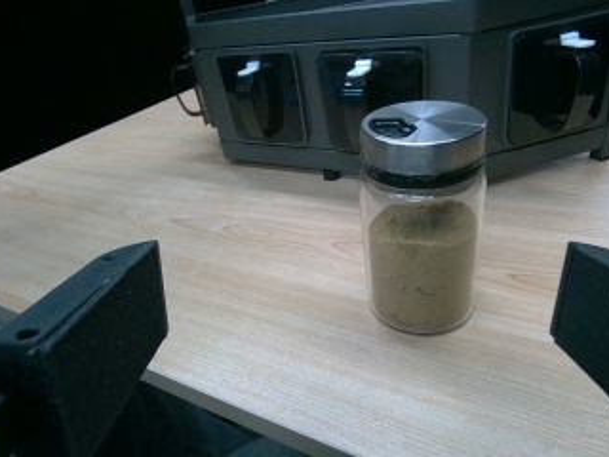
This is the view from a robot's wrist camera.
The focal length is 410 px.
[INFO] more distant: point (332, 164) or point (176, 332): point (332, 164)
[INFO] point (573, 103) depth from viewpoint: 26.4 cm
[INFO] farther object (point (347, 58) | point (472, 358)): point (347, 58)
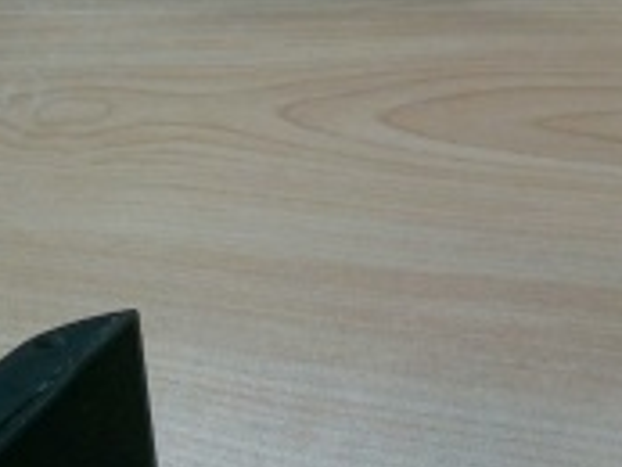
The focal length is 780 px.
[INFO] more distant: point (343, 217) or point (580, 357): point (343, 217)
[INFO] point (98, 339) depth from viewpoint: 8.7 cm
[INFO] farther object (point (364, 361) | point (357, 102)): point (357, 102)
